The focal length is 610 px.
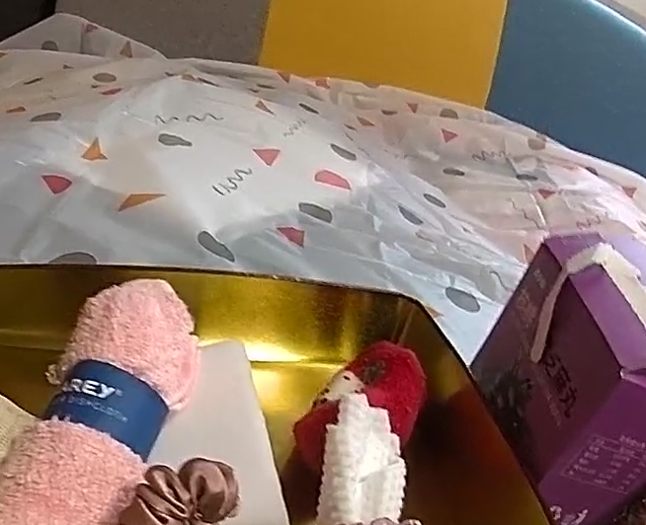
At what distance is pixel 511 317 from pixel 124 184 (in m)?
0.308

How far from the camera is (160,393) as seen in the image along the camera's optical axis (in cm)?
21.1

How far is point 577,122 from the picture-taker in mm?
999

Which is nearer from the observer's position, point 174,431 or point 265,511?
point 265,511

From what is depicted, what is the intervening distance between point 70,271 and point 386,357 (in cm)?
15.6

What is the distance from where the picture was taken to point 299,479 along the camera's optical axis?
25.7 centimetres

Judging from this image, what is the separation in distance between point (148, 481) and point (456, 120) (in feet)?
2.815

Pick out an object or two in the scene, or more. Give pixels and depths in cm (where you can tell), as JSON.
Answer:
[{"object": "purple tissue box", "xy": [601, 379], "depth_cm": 21.4}, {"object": "rolled pink towel", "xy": [92, 423], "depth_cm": 18.6}, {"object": "red plush", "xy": [373, 384]}]

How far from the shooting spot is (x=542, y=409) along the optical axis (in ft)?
0.799

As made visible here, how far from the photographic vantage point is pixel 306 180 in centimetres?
56.9

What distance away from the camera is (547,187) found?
77.2cm

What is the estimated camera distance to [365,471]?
21.1cm

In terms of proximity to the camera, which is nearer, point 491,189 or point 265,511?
point 265,511

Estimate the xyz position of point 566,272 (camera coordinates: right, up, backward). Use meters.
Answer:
(0.109, 0.002, -0.256)

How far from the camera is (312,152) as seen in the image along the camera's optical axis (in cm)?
61.4

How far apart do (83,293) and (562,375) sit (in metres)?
0.222

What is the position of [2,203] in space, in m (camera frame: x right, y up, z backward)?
(-0.232, 0.054, -0.409)

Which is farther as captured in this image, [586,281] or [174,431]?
[586,281]
